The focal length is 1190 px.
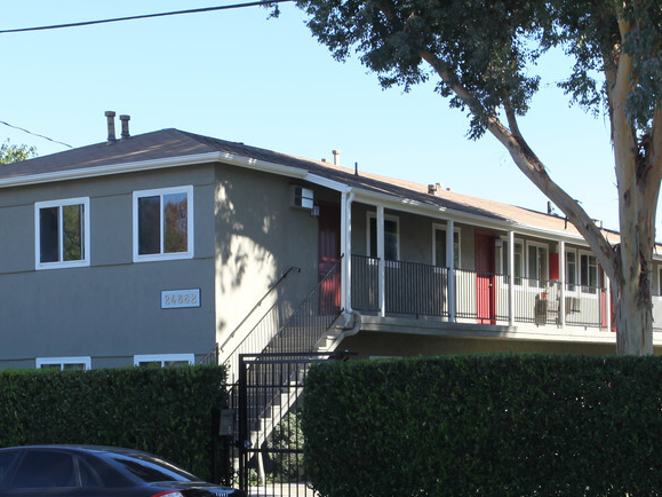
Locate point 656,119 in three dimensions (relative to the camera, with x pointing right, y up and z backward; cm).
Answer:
(550, 216, -2018)

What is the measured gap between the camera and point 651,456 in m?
13.3

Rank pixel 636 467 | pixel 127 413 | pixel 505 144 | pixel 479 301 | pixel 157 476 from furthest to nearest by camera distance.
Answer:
pixel 479 301
pixel 505 144
pixel 127 413
pixel 636 467
pixel 157 476

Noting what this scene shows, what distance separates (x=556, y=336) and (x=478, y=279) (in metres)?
2.46

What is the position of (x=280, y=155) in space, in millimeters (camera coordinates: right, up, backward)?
(-1127, 2076, -26731)

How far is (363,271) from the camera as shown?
2311 centimetres

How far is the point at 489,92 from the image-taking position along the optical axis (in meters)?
22.0

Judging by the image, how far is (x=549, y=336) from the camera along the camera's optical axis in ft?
92.4

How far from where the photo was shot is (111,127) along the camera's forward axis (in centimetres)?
2829

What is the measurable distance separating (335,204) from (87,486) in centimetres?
1493

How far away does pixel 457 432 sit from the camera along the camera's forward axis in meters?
14.3

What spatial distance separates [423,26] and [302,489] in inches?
357

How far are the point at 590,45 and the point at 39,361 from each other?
11998mm

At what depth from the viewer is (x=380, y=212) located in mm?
23395

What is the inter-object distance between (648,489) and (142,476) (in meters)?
5.86

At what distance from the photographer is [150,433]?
1611 centimetres

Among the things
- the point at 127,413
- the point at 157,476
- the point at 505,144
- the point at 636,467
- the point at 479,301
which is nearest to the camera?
the point at 157,476

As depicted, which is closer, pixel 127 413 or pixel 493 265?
pixel 127 413

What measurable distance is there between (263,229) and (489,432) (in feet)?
30.8

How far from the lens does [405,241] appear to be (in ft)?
88.9

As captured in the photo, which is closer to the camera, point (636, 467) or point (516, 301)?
point (636, 467)

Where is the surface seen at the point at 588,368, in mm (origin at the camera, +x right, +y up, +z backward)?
(2989, -1390, -13725)

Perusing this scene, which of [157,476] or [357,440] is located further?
[357,440]
